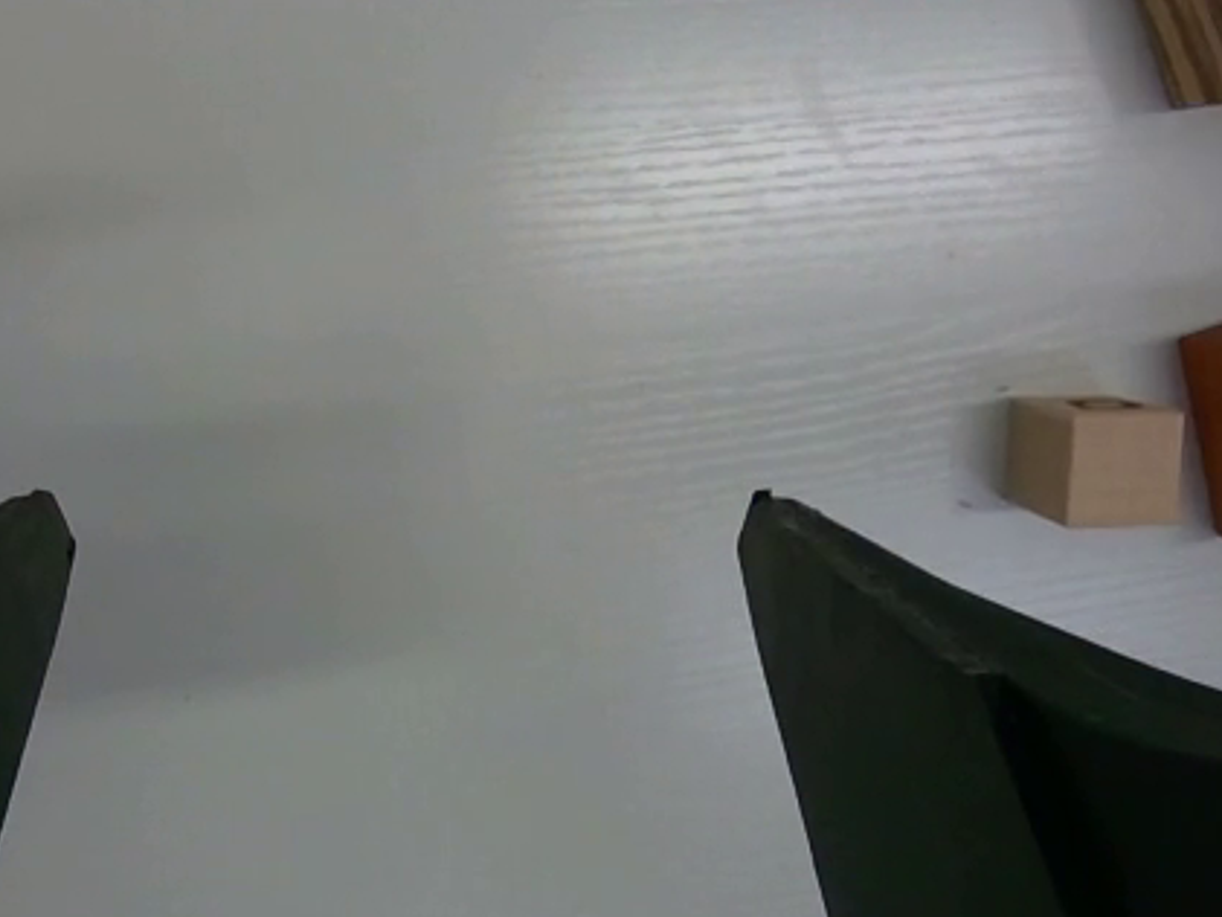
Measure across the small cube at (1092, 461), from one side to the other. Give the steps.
Physical size ≈ 3.2 cm
Edges: (1092, 399), (1092, 526)
Size in the image = 526 - 399 = 127 px
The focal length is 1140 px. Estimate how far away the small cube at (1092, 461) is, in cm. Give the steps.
Distance from the camera = focal length * physical size / size in the image = 1140 * 3.2 / 127 = 28.7 cm
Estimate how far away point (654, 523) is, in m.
0.309
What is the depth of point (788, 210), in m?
0.299
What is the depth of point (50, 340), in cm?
29.3
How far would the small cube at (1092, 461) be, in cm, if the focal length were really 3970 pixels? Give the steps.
Distance from the camera = focal length * physical size / size in the image = 3970 * 3.2 / 127 = 100.0 cm
